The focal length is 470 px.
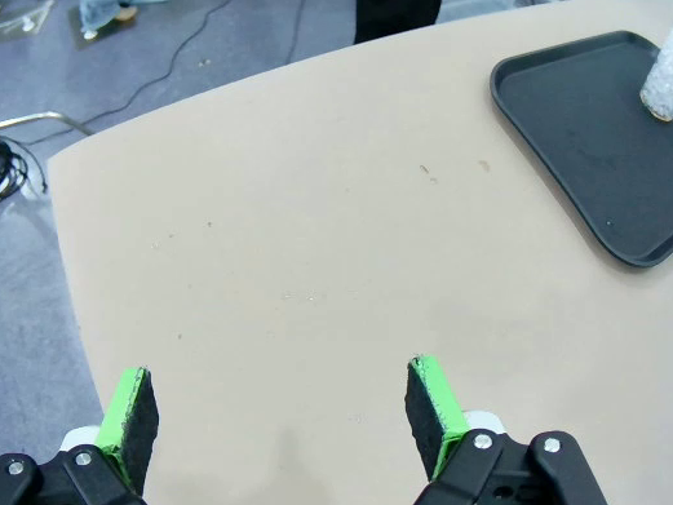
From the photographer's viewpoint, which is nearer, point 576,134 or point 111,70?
point 576,134

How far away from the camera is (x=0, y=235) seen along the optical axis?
1.283 metres

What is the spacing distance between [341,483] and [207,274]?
183 millimetres

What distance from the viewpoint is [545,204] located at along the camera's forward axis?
1.280ft

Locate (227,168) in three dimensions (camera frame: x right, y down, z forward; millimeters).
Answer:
(-92, -72, 388)

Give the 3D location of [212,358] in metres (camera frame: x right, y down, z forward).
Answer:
(-0.088, 0.077, 0.323)

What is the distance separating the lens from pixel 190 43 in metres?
1.669

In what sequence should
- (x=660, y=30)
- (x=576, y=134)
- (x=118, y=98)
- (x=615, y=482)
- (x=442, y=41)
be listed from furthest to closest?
(x=118, y=98), (x=660, y=30), (x=442, y=41), (x=576, y=134), (x=615, y=482)

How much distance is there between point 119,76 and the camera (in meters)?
1.580

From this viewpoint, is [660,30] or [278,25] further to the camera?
[278,25]

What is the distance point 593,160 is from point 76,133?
1.615 m

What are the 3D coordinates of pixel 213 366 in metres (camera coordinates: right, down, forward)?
(-0.087, 0.082, 0.320)

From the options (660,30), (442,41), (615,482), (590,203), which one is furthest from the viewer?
(660,30)

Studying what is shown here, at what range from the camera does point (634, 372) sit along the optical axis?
331mm

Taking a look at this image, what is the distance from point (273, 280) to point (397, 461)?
160 mm

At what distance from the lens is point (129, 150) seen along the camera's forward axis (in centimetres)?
39.1

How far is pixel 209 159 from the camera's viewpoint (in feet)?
1.282

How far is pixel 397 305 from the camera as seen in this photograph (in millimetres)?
347

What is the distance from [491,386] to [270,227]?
20.9 cm

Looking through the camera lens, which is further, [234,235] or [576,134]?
[576,134]

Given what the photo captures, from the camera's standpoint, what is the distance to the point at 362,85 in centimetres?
43.3

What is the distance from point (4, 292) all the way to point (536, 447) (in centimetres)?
155.9

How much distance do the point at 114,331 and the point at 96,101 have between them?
1538 mm
